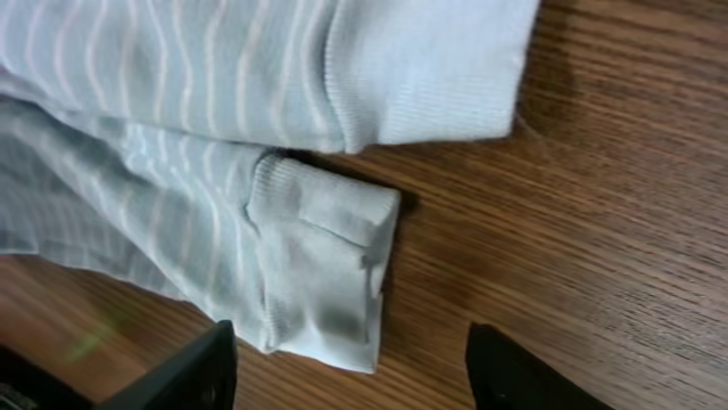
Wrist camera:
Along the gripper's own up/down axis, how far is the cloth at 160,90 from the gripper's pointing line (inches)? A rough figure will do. 2 up
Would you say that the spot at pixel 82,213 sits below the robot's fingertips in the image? no
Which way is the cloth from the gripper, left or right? left
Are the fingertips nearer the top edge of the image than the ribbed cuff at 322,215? no
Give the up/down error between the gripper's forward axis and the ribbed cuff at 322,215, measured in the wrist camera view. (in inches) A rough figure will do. 1 up
